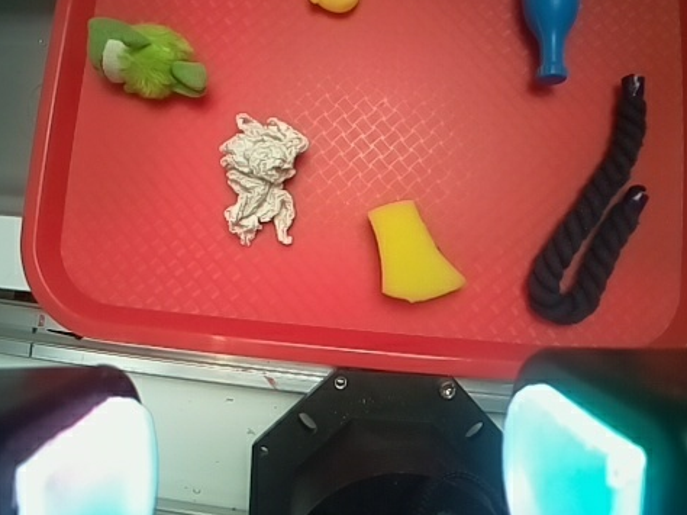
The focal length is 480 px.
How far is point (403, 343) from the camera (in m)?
0.273
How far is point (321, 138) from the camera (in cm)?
29.0
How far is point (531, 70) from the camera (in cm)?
29.1
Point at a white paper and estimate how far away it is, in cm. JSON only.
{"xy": [260, 177], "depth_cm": 26.7}
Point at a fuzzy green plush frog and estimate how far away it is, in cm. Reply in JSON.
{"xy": [147, 60], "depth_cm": 26.1}
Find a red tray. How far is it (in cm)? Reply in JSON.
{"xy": [352, 302], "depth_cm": 28.2}
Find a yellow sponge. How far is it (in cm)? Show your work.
Position in the image: (410, 254)
Opposite edges: (402, 200), (427, 300)
Apparent size = √((427 - 402)² + (300 - 200)²) = 103 px
True size ≈ 5.5 cm
Distance from the camera = focal length × true size / apparent size = 480 × 5.5 / 103 = 25.6 cm
